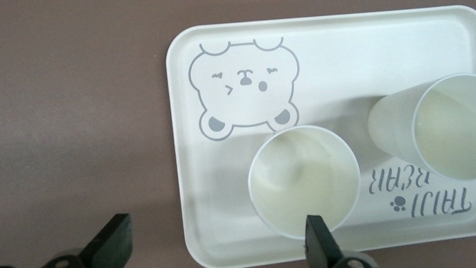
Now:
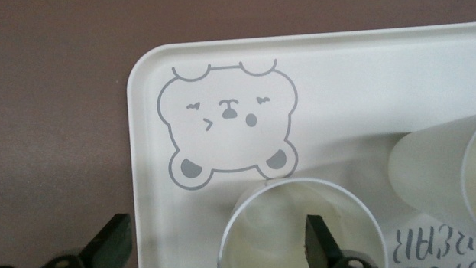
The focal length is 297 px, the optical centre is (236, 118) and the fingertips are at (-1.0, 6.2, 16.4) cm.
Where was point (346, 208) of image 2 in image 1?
[335, 150]
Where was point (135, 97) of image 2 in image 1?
[172, 70]
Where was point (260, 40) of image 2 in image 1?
[270, 22]
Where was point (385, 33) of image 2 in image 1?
[370, 16]
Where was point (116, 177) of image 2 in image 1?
[158, 131]
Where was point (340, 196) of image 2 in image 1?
[331, 142]
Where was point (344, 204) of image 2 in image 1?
[334, 149]
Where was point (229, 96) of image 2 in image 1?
[245, 67]
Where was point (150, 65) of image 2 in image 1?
[182, 43]
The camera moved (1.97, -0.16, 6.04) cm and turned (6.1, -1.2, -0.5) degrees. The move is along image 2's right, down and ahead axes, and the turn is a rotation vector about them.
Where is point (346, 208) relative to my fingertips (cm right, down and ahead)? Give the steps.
Match in image 1: (335, 150)
Lens distortion: small
Without the rotation = (335, 150) rotated by (-6.1, 1.2, 0.5) degrees = (343, 184)
Shift in y = 184 - 208 = -24 px
Pixels from centre = 184 - 118 = 66 px
Depth = (focal length * move down - pixels from centre * move ahead) / shift = (297 * (-0.16) - 66 * 6.04) / (-24) = (-47.52 - 398.64) / (-24) = -446.16 / (-24) = 18.6 cm
Right of the camera = (x - centre x) * depth / focal length = (346 - 236) * 18.6 / 297 = 6.9 cm
Down from the camera = (y - centre y) * depth / focal length = (208 - 118) * 18.6 / 297 = 5.6 cm
From the fingertips = (right, down, depth) - fingertips = (6.9, 5.6, 18.6) - (-1.0, 6.2, 16.4) = (7.9, -0.6, 2.2) cm
Between the fingers? no
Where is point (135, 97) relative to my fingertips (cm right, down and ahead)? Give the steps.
Match in image 1: (172, 70)
Lens distortion: small
Without the rotation = (172, 70) rotated by (-6.1, 1.2, 0.5) degrees = (179, 102)
Shift in x = 179 - 135 = 44 px
Pixels from centre = 179 - 236 = -57 px
Depth = (focal length * move right - pixels from centre * move ahead) / shift = (297 * 1.97 - (-57) * 6.04) / 44 = (585.09 - (-344.28)) / 44 = 929.37 / 44 = 21.1 cm
Right of the camera = (x - centre x) * depth / focal length = (135 - 236) * 21.1 / 297 = -7.2 cm
Down from the camera = (y - centre y) * depth / focal length = (97 - 118) * 21.1 / 297 = -1.5 cm
From the fingertips = (right, down, depth) - fingertips = (-7.2, -1.5, 21.1) - (-1.0, 6.2, 16.4) = (-6.2, -7.7, 4.7) cm
Between the fingers? no
